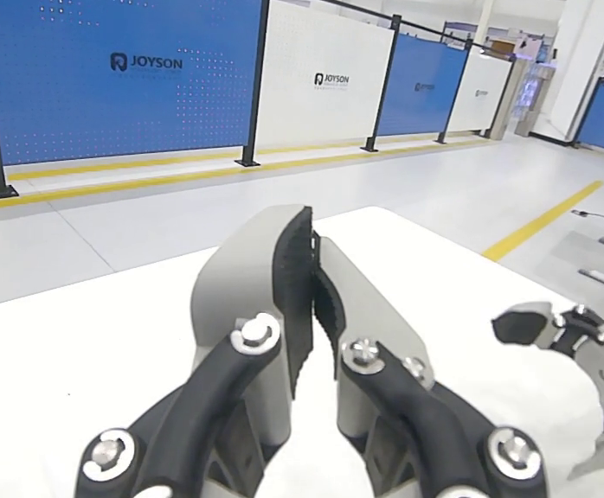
Estimate depth: the spot at pixel [116, 111].
Answer: It's 215 cm away.
Estimate depth: the spot at pixel [573, 355].
Answer: It's 33 cm away.
Estimate depth: the spot at pixel [19, 105].
Answer: It's 184 cm away.
Estimate depth: the spot at pixel [321, 122].
Answer: It's 322 cm away.
Estimate depth: the spot at pixel [106, 197].
Answer: It's 203 cm away.
